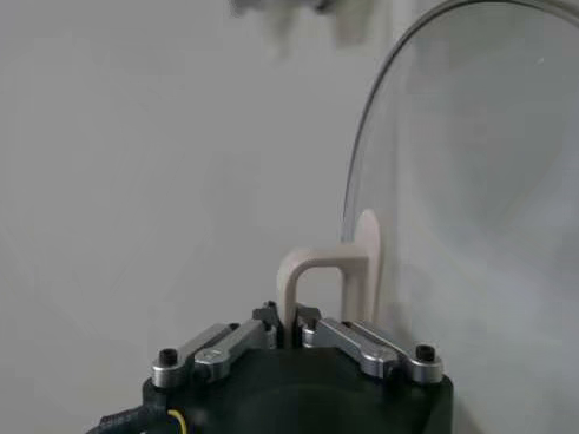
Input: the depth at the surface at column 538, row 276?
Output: about 12.1 inches
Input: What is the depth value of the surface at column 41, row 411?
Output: about 26.3 inches
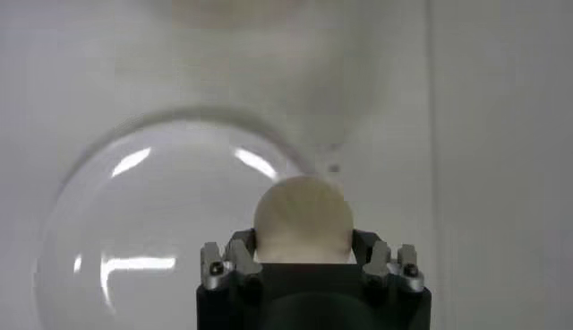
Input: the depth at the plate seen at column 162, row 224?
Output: about 13.2 inches
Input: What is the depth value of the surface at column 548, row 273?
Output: about 16.4 inches
